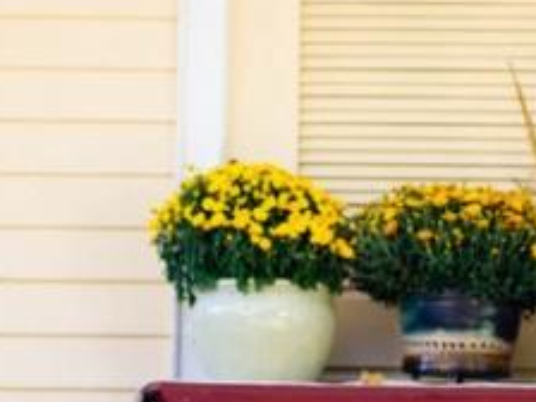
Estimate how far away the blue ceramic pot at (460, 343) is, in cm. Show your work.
Edges: (400, 327), (520, 327)
Physical size ≈ 27.6 cm
Size in pixels = 520 − 400 = 120 px
Focal length ≈ 2410 px
Depth = focal length × physical size / size in pixels = 2410 × 27.6 / 120 = 554.3 cm
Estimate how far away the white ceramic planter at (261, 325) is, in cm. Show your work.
Edges: (187, 332), (334, 332)
Physical size ≈ 33.4 cm
Size in pixels = 334 − 187 = 147 px
Depth = focal length × physical size / size in pixels = 2410 × 33.4 / 147 = 547.6 cm
